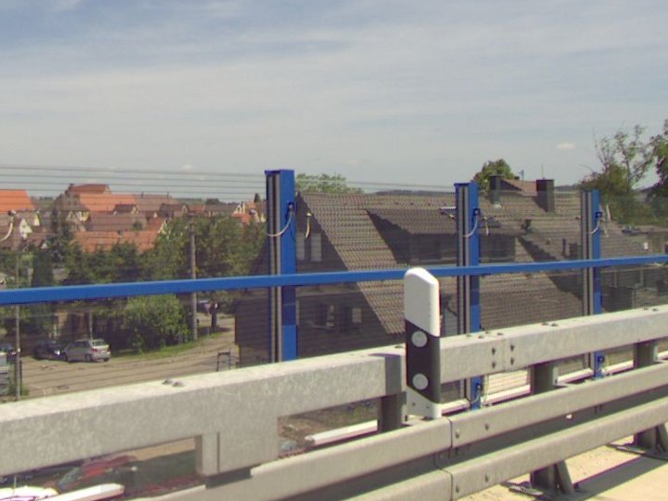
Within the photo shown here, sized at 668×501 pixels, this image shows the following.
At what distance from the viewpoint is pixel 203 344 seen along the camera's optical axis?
6873 centimetres

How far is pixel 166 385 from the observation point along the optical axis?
178 ft

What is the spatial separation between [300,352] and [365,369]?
382 cm

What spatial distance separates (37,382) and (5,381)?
5668 mm

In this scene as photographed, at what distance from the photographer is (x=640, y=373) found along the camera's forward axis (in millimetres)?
8763

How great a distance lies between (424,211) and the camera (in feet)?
144

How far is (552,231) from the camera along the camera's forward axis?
49.1m

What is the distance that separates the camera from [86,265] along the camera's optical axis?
231ft

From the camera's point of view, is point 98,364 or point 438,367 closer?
point 438,367

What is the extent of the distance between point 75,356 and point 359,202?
101 ft

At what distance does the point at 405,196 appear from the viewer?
44.8 meters

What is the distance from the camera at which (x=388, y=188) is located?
44.4 metres

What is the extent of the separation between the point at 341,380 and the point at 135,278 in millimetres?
36426

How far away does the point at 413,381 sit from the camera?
37553 millimetres

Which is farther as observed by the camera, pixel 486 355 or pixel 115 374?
pixel 115 374

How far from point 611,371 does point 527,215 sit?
136 ft

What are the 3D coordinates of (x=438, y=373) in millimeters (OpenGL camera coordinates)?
(3743, -4422, -36405)

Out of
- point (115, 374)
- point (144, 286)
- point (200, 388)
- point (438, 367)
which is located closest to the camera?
point (144, 286)

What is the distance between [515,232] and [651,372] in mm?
37033

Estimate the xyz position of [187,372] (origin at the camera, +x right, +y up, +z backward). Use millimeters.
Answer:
(-9299, -7532, -58554)

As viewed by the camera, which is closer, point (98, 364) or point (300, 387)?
point (300, 387)

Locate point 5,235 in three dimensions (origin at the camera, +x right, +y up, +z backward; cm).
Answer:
(-134, 5, -361)

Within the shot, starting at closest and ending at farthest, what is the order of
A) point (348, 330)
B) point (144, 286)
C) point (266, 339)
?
point (144, 286)
point (348, 330)
point (266, 339)
